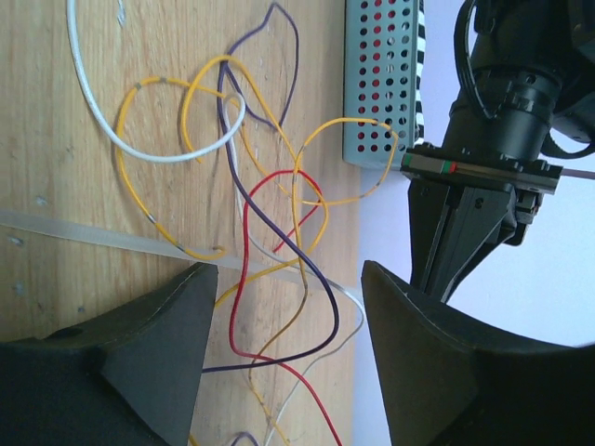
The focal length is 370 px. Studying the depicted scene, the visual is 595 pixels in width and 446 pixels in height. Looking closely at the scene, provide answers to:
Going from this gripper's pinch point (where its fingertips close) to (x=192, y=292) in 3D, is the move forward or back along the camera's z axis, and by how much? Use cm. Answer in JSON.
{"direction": "back", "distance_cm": 3.5}

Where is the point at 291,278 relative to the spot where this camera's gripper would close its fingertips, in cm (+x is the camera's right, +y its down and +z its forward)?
(-0.1, 2.2, 13.0)

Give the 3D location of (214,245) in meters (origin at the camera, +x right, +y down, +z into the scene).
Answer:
(-0.040, 0.009, 0.171)

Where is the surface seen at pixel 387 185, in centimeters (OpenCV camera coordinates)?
(14.7, -6.8, 61.5)

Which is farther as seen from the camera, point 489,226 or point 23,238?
point 489,226

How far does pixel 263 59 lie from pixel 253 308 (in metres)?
0.15

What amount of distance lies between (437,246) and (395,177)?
42.7 cm

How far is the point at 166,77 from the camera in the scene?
133mm

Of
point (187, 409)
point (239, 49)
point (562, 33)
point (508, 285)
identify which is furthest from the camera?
point (508, 285)

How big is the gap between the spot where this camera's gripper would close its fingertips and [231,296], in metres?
0.05

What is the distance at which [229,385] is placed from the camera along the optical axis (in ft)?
0.62

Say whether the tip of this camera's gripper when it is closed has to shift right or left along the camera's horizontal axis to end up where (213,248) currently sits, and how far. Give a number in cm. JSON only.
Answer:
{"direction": "left", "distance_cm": 3.5}

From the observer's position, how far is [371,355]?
625 mm

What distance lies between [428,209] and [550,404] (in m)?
0.17

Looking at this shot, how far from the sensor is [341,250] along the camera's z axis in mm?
459

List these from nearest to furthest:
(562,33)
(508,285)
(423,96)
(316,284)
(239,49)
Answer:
(239,49)
(562,33)
(316,284)
(508,285)
(423,96)

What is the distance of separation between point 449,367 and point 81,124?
0.11 meters

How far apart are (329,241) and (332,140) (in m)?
0.11

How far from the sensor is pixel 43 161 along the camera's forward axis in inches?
3.54

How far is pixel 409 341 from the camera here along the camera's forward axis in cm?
9.2

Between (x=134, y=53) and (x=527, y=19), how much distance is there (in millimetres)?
221

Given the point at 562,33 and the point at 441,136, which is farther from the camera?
the point at 441,136

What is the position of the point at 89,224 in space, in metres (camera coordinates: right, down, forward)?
(-0.060, 0.000, 0.104)

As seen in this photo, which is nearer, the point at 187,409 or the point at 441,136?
the point at 187,409

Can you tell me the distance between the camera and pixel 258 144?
21.4 centimetres

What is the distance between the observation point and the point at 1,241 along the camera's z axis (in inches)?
3.21

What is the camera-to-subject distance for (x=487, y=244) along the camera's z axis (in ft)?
0.77
